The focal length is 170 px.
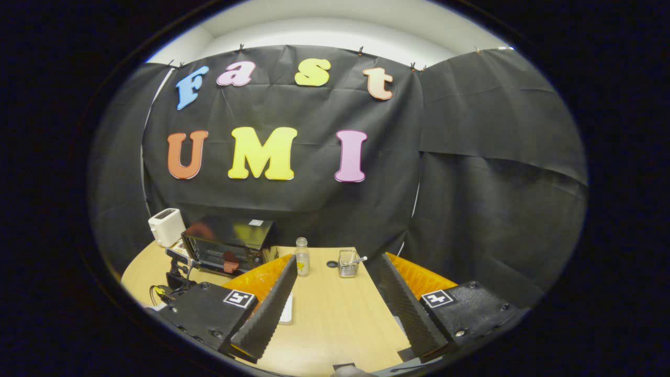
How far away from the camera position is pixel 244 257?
1.738 feet

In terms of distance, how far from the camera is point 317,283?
544 mm

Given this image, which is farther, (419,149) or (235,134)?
(419,149)

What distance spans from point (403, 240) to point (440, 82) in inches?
44.72

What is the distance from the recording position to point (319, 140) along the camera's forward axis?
79.8cm

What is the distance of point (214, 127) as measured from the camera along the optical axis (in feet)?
2.155

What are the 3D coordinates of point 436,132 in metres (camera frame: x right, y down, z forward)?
(0.536, -0.364, 0.714)

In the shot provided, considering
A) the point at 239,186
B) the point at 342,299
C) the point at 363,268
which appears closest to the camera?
the point at 342,299

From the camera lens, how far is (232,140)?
70.3 centimetres

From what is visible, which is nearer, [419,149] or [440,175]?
[440,175]

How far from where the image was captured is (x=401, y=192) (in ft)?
2.977

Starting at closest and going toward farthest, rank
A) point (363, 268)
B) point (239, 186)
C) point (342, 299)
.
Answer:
point (342, 299) < point (363, 268) < point (239, 186)

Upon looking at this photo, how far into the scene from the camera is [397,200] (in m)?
0.915

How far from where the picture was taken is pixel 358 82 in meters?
0.753

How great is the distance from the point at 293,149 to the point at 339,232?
1.819 feet

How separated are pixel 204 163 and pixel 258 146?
33.5 cm

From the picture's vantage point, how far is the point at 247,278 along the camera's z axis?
9.3cm

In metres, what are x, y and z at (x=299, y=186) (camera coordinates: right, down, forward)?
(-0.178, -0.036, 0.823)

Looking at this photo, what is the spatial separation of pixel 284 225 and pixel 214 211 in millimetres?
413

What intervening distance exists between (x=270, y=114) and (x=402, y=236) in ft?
3.626

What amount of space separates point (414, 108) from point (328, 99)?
51.1 cm

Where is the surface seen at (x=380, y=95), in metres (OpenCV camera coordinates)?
(0.260, -0.631, 0.782)
